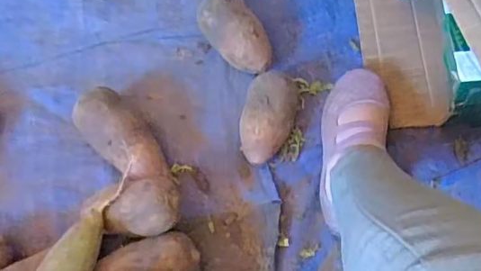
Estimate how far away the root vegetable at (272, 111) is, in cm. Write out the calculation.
Endpoints: (281, 71), (255, 164)
Actual span ~ 13.4 cm
Span in pixels = sqrt((281 - 255)**2 + (164 - 71)**2) = 97 px
Focal length ~ 520 px
Distance = focal length * actual span / span in pixels = 520 * 13.4 / 97 = 71.8 cm
